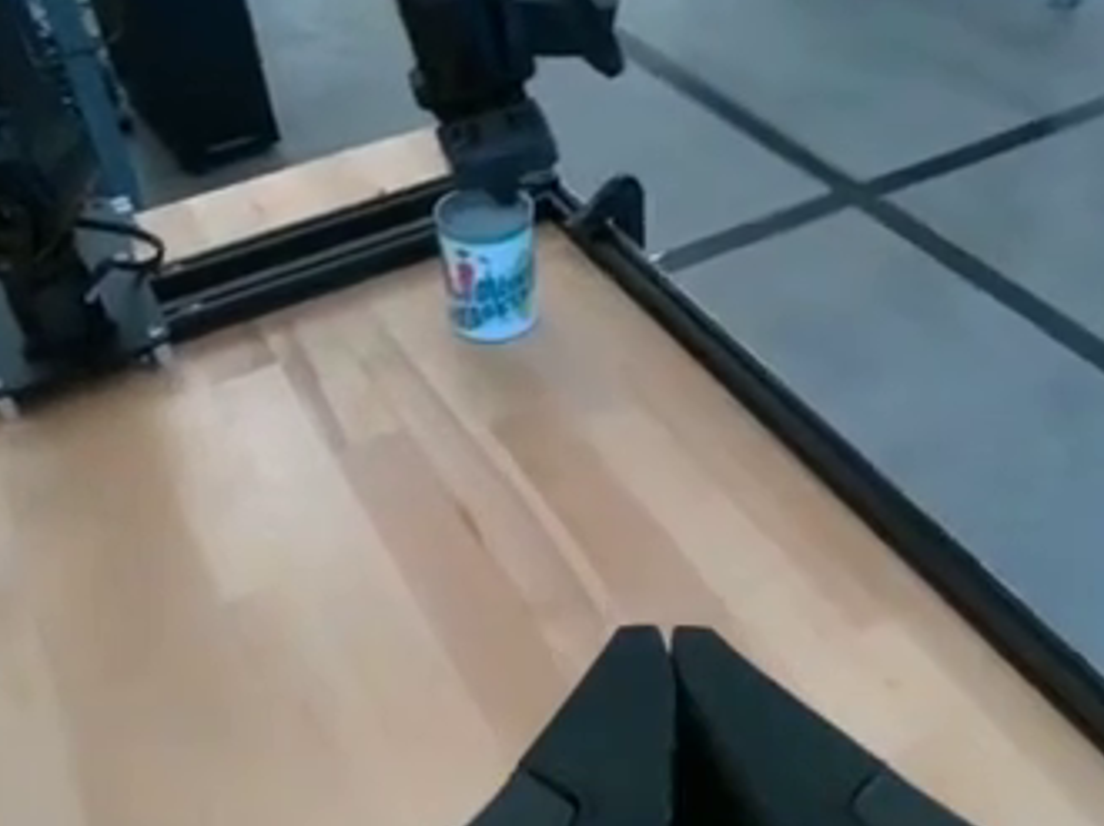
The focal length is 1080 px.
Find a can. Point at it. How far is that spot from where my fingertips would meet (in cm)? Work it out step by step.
Where the fingertips would meet: pixel (653, 683), depth ≈ 10.9 cm
Can: pixel (490, 225), depth ≈ 69.8 cm
Forward = object depth - fingertip depth = 69.8 - 10.9 = 58.9 cm
Right of the fingertips ≈ -4.8 cm
Down from the fingertips ≈ -19.5 cm
Straight-line distance = √(forward² + right² + down²) = √(58.9² + (-4.8)² + (-19.5)²) = 62.2 cm
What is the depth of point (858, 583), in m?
0.582
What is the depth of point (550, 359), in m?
0.726
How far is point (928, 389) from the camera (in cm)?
195.4
